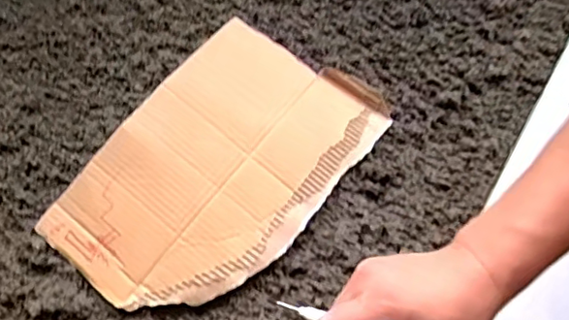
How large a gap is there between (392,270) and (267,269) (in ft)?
0.57

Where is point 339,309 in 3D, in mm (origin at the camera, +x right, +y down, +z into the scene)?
(34, 100, 407)

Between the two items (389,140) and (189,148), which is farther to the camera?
(389,140)

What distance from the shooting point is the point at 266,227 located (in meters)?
0.57

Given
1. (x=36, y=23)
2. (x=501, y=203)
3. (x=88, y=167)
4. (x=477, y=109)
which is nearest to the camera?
(x=501, y=203)

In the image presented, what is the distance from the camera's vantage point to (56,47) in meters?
0.61

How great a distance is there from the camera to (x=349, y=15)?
71.7 cm

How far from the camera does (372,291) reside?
406mm

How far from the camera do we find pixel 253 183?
23.13 inches

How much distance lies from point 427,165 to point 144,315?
34.6cm

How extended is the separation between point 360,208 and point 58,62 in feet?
1.22

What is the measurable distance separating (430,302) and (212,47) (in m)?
0.36

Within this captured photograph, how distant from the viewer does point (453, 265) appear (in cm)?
44.1

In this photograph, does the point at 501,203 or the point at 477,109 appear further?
the point at 477,109

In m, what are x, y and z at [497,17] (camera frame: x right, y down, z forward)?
(0.261, -0.181, 0.769)

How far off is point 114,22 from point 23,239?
0.27 metres

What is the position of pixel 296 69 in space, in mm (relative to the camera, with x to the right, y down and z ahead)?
(11, -106, 670)

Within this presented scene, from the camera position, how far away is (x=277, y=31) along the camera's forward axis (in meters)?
0.69

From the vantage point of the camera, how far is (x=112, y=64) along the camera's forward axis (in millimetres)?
626

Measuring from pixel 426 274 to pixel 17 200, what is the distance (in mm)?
390

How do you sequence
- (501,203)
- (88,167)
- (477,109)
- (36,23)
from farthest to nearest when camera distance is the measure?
(477,109), (36,23), (88,167), (501,203)

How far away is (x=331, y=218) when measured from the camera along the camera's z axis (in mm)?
612

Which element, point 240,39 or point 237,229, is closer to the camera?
point 237,229
